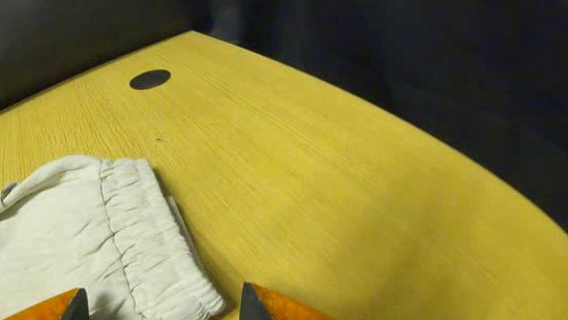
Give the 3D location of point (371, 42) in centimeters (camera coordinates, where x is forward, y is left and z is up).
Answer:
(48.5, -15.3, 19.9)

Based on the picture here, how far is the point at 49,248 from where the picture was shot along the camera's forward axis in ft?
0.54

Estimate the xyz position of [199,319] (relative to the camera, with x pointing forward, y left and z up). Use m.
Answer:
(0.138, 0.034, -0.086)

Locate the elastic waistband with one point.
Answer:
(155, 246)

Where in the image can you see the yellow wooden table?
[341, 190]

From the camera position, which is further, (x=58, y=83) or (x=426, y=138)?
(x=58, y=83)

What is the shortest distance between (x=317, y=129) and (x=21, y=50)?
436 mm

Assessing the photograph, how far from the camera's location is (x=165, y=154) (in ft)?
0.88

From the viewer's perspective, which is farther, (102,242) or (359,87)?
(359,87)

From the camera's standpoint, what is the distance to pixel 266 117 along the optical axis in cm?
30.9

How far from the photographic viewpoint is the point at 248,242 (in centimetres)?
19.7

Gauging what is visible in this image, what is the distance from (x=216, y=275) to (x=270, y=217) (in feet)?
0.18

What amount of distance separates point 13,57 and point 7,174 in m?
0.24

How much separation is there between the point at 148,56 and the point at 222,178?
1.103 ft

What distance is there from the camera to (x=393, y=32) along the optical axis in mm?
449

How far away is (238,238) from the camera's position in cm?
19.9

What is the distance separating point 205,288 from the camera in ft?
0.48

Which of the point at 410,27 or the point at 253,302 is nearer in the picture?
the point at 253,302

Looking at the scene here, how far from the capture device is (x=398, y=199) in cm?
22.3
